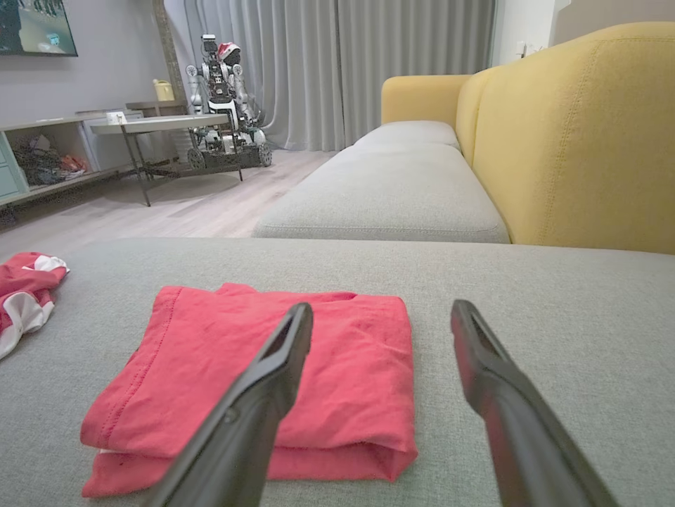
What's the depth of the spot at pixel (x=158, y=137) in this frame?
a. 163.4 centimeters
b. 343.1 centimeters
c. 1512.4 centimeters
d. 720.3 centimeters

b

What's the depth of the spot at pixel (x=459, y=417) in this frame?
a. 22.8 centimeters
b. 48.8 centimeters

a

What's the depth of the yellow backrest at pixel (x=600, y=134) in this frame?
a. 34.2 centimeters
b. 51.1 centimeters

b

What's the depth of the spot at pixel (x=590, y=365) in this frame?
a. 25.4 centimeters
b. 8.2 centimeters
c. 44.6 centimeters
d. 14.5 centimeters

a

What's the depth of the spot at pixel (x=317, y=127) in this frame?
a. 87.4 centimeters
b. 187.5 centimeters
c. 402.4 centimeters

c

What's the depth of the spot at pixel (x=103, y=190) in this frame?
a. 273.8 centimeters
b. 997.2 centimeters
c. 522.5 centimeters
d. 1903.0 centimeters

a

